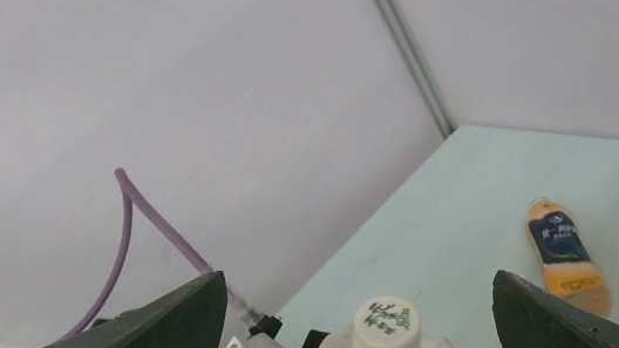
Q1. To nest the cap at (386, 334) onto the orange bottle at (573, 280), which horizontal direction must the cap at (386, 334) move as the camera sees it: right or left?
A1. Right

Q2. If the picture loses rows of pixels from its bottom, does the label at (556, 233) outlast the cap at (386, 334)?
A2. Yes

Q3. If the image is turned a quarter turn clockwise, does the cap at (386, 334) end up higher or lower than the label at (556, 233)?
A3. Higher

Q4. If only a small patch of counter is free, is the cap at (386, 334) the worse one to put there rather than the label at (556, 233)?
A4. No

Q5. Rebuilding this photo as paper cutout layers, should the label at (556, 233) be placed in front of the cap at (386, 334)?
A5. No

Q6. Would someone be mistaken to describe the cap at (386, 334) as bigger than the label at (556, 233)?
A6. Yes

